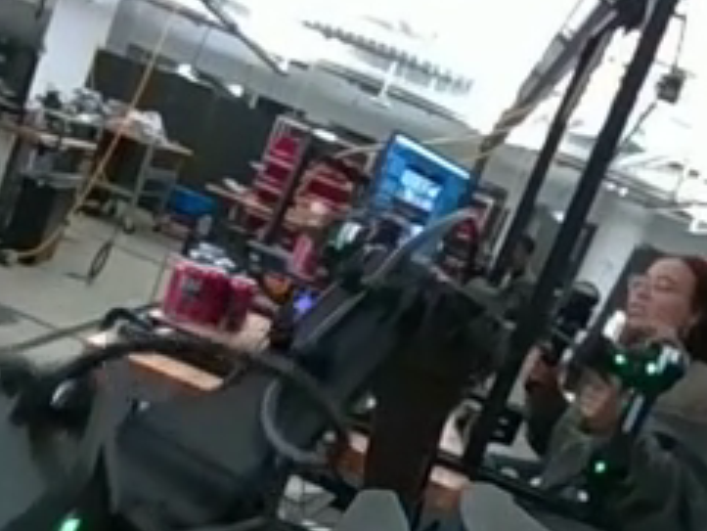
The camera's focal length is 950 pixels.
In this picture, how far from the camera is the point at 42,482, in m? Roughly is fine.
0.3 m
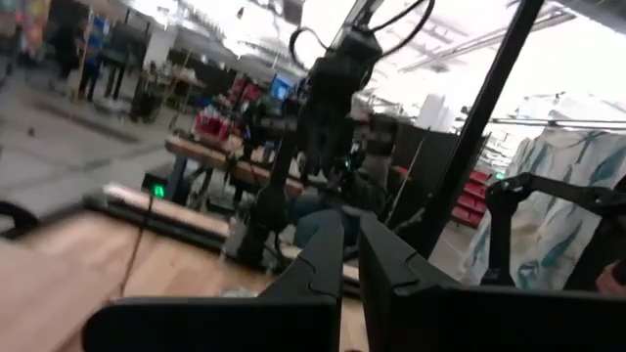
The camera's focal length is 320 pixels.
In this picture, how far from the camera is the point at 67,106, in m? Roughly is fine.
5.0 m
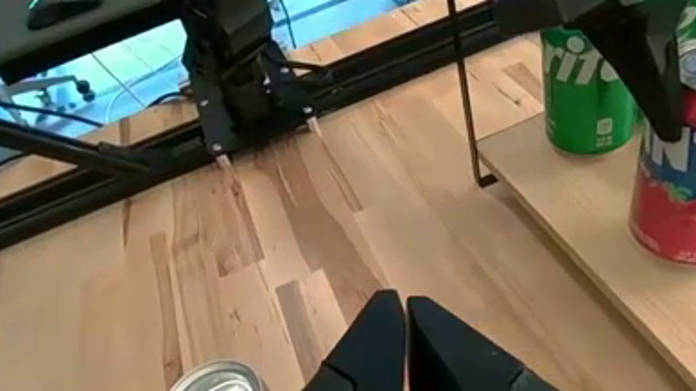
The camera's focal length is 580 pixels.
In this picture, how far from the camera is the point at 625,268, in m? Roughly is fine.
0.4 m
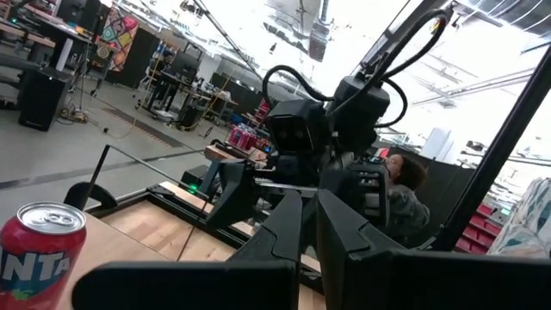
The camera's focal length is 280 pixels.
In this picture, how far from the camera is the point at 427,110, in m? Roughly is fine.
4.8 m
